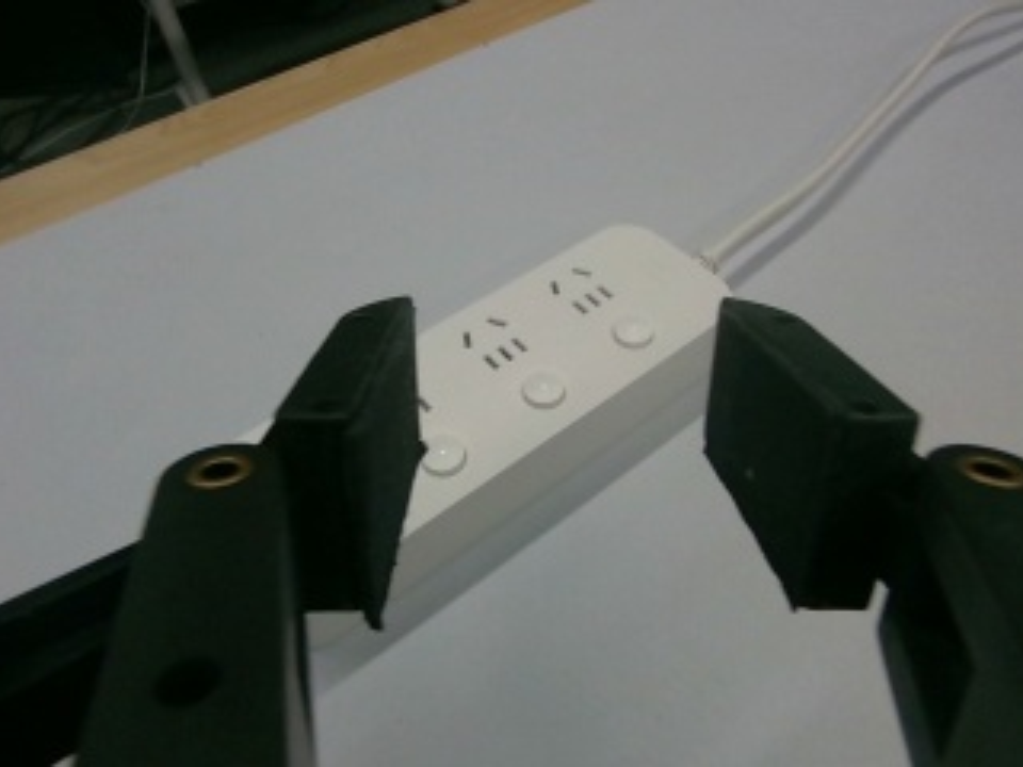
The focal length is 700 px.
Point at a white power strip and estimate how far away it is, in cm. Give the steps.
Position in the image: (557, 362)
Opposite edges: (466, 310), (579, 469)
Apparent size = sqrt((579 - 466)**2 + (469 - 310)**2) = 195 px
Real size ~ 7.4 cm
Distance from the camera = focal length * real size / apparent size = 700 * 7.4 / 195 = 26.6 cm
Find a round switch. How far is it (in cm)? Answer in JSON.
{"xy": [445, 458], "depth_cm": 22.5}
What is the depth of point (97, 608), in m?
0.073
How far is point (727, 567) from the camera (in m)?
0.232
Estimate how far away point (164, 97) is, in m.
1.861
